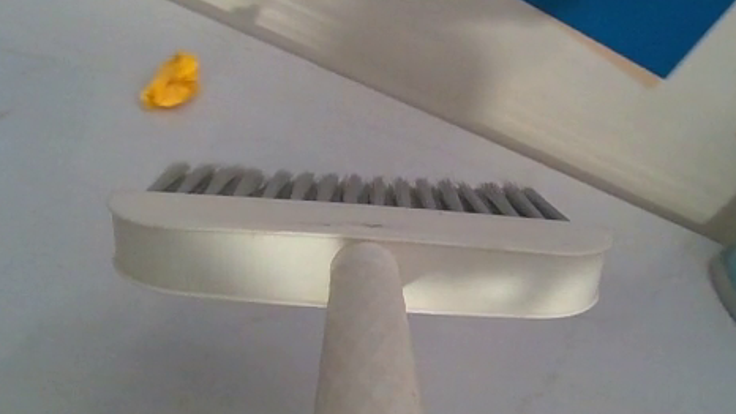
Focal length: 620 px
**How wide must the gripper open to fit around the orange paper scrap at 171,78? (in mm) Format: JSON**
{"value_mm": 35}

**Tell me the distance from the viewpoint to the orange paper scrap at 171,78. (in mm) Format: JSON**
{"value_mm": 432}

